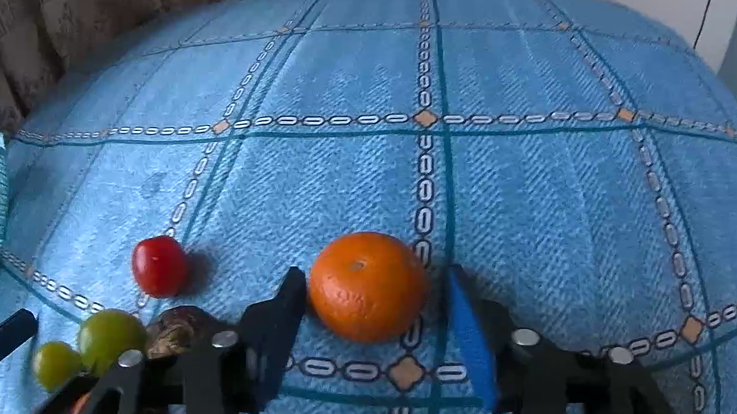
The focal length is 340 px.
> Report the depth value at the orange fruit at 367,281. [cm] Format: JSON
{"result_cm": 10}
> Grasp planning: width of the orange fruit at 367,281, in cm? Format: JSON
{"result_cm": 4}
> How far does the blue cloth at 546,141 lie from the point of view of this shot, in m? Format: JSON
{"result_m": 0.16}
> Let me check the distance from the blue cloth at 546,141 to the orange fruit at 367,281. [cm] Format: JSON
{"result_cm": 12}
